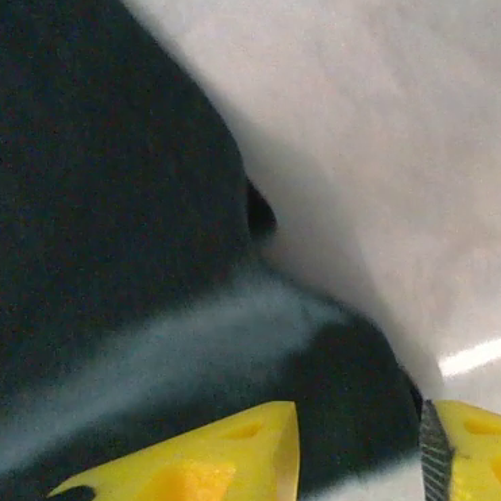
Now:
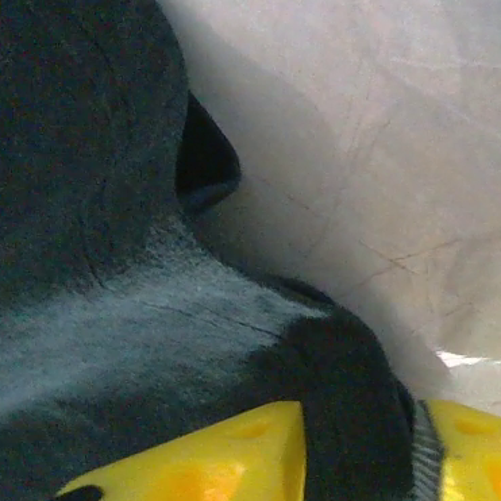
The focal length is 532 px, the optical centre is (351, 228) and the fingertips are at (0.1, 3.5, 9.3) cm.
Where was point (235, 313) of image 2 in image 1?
[278, 325]
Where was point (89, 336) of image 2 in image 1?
[162, 355]
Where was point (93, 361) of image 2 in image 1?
[160, 373]
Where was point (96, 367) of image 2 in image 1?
[161, 380]
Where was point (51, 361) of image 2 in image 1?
[126, 380]
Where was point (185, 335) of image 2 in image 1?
[237, 345]
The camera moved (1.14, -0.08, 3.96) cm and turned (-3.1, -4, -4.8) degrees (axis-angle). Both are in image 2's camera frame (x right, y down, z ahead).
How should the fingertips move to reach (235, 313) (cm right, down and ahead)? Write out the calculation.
In image 1: (278, 325)
Lens distortion: small
Without the rotation = (278, 325) rotated by (3.1, 4, 4.8) degrees = (309, 290)
Parallax in x = 309 - 235 = 74 px
Pixels from centre = 309 - 351 = -42 px
Depth = (focal length * move right - pixels from centre * move ahead) / parallax = (532 * 1.14 - (-42) * 3.96) / 74 = (606.48 - (-166.32)) / 74 = 772.8 / 74 = 10.4 cm
Right of the camera = (x - centre x) * depth / focal length = (235 - 351) * 10.4 / 532 = -2.3 cm
Down from the camera = (y - centre y) * depth / focal length = (313 - 228) * 10.4 / 532 = 1.7 cm
Offset = (right, down, depth) - fingertips = (-2.3, 1.7, 10.4) - (0.1, 3.5, 9.3) = (-2.4, -1.8, 1.1) cm
Between the fingers? no
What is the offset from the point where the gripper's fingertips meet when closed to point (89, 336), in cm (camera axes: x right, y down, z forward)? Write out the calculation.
In image 1: (162, 355)
Lens distortion: small
Without the rotation = (162, 355) rotated by (3.1, 4, 4.8) degrees = (196, 308)
Parallax in x = 196 - 89 = 107 px
Pixels from centre = 196 - 351 = -155 px
Depth = (focal length * move right - pixels from centre * move ahead) / parallax = (532 * 1.14 - (-155) * 3.96) / 107 = (606.48 - (-613.8)) / 107 = 1220.28 / 107 = 11.4 cm
Right of the camera = (x - centre x) * depth / focal length = (89 - 351) * 11.4 / 532 = -5.6 cm
Down from the camera = (y - centre y) * depth / focal length = (336 - 228) * 11.4 / 532 = 2.3 cm
Offset = (right, down, depth) - fingertips = (-5.6, 2.3, 11.4) - (0.1, 3.5, 9.3) = (-5.7, -1.2, 2.1) cm
Between the fingers? no
